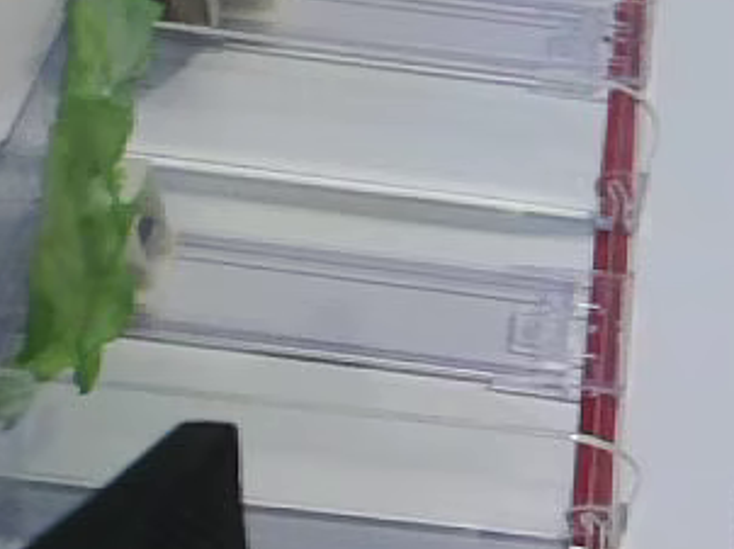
(1) In this picture, how far from the camera is the spot at <538, 380>? Measure in cm. No need to be exact. Digits only.
Solution: 32
(2) In this picture, how far from the camera is the spot at <54, 270>? Measure in cm. No need to be exact. Digits only.
Solution: 28
(3) In this picture, how far from the camera is the spot at <317, 110>? Measure in cm. No need to be exact. Digits only.
Solution: 38
(4) In this picture, how far from the camera is the spot at <159, 467>? Measure in cm. No need to be exact. Digits only.
Solution: 11
(5) In this picture, how far from the camera is the spot at <331, 229>? Measure in cm. No need to be exact. Digits only.
Solution: 35
(6) In this picture, how far from the camera is the spot at <244, 382>? Measure in cm. No need to be exact. Digits only.
Solution: 33
(7) How far away from the viewer does the spot at <115, 457> sit? Measure in cm. No need to be exact. Digits only.
Solution: 31
